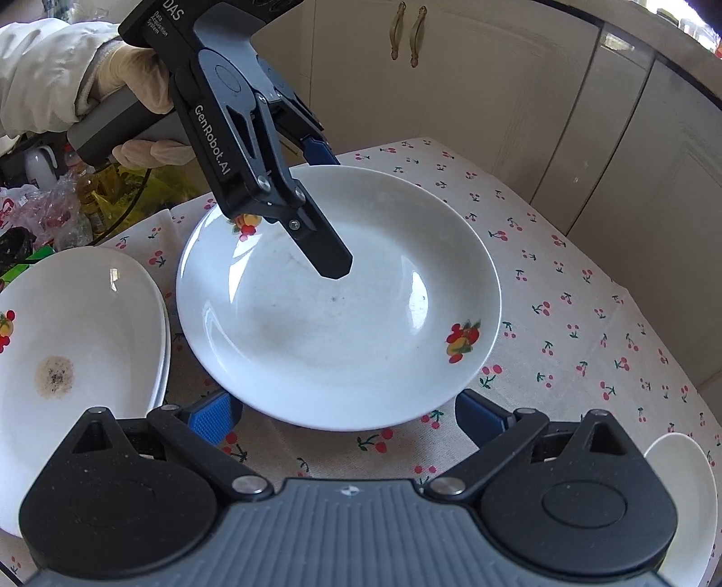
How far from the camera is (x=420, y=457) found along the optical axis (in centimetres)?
15.3

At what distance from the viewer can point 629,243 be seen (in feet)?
1.242

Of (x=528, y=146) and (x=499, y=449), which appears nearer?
(x=499, y=449)

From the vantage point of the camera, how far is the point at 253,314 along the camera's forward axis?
158 mm

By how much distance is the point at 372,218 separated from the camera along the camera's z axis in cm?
20.3

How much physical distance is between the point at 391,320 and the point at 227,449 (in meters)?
0.104

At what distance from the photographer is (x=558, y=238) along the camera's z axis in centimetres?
26.3

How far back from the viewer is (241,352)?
14.1 cm

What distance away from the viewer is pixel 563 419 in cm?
16.6

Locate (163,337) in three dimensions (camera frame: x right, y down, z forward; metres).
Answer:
(-0.086, 0.012, 0.137)

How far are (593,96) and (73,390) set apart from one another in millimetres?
649

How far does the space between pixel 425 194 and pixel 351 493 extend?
0.175 meters

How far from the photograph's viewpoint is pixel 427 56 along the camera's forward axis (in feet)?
1.667

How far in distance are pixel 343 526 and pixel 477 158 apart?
654 mm

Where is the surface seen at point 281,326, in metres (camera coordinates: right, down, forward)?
(-0.033, 0.008, 0.158)

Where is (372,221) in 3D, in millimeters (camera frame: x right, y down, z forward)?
(13, -55, 203)

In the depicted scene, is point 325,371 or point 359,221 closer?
point 325,371

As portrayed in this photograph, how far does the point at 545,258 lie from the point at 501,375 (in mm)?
128

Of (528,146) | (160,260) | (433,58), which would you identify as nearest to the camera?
(160,260)

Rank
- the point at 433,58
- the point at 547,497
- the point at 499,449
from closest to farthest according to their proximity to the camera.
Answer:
the point at 547,497, the point at 499,449, the point at 433,58

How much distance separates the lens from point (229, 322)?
149mm

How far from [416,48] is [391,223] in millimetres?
577
